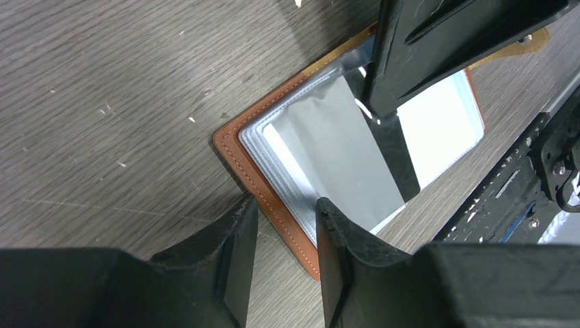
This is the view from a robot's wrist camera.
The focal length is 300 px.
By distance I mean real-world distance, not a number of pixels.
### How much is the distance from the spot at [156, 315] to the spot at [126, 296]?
1.0 cm

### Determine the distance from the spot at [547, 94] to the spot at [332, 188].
25.7 cm

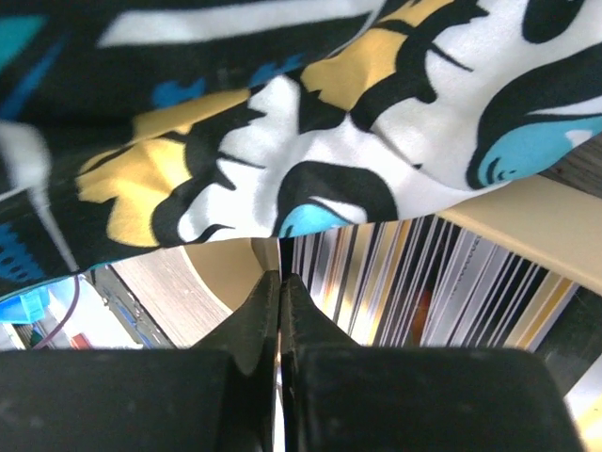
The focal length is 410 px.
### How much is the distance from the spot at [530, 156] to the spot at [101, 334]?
76.2 cm

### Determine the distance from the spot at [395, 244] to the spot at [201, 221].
6.0 cm

